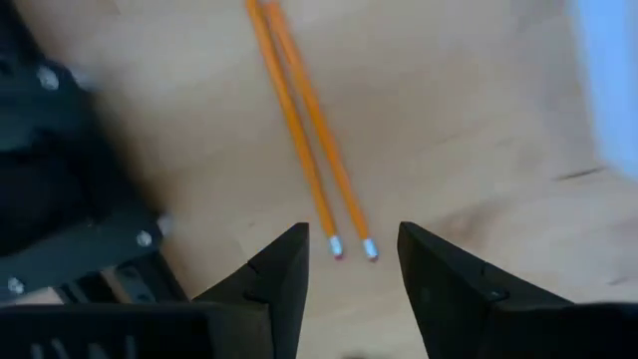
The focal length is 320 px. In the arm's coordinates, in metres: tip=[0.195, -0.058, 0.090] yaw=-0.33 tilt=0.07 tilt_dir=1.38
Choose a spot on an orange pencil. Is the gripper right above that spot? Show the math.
Orange pencil: pixel (266, 45)
Going straight down, the gripper lands at: (339, 168)
Error right in the picture ≈ -0.043 m
Error up in the picture ≈ 0.074 m
Picture right, in the arm's axes = (cos(yaw), sin(yaw)) = (cos(-0.33), sin(-0.33)) = (0.946, -0.324)
Picture up, in the arm's axes = (-sin(yaw), cos(yaw)) = (0.324, 0.946)
Move = error right × picture right + error up × picture up = -0.043 × (0.946, -0.324) + 0.074 × (0.324, 0.946) = (-0.017, 0.084) m
Goal = tip + move = (0.195, -0.058) + (-0.017, 0.084) = (0.178, 0.026) m
Distance to move = √((-0.017)² + 0.084²) = 0.086 m
Lined up (within 0.02 m)? 0.086 ≥ 0.02, so no
